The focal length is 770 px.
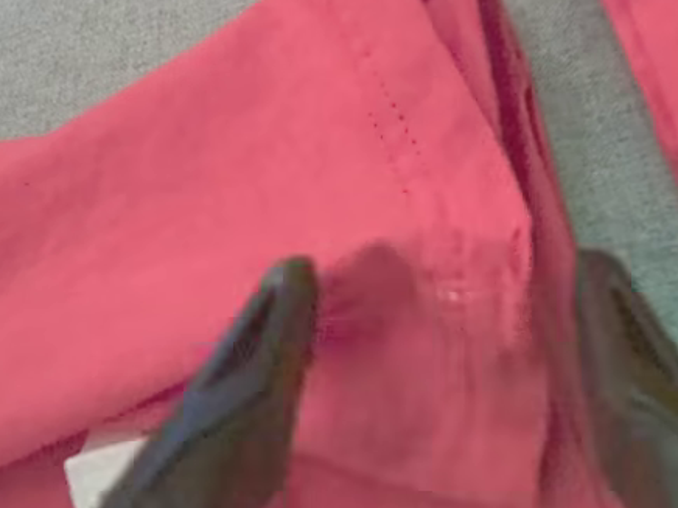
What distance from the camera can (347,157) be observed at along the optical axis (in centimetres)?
12.9

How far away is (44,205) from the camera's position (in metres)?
0.151

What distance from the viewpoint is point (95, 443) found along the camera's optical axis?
0.127 meters

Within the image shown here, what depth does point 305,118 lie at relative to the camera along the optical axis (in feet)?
0.447

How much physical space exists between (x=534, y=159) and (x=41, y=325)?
0.296 ft

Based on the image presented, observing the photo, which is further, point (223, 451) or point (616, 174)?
point (616, 174)

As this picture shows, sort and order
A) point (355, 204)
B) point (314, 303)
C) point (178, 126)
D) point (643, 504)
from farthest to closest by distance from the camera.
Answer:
point (178, 126) > point (355, 204) > point (314, 303) > point (643, 504)

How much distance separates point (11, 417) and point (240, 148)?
0.192 feet

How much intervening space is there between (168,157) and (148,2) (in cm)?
8.0

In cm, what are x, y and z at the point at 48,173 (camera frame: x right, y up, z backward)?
(-5.4, 1.5, -15.1)

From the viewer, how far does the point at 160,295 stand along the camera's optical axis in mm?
133

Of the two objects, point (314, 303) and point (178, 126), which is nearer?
point (314, 303)

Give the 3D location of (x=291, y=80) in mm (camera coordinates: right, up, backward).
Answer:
(-8, 32, -140)

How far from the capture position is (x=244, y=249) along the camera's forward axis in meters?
0.131

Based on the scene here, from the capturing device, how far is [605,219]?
12.7 centimetres

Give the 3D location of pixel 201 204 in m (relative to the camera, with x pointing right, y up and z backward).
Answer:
(-0.024, 0.009, -0.141)

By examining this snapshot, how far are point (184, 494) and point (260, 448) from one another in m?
0.012

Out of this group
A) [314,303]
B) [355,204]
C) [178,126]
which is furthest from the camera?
[178,126]

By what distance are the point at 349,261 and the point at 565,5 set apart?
2.98 inches

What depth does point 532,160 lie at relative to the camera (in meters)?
0.127

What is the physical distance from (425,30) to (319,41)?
0.022 meters

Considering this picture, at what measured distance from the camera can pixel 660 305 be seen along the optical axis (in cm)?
11.8
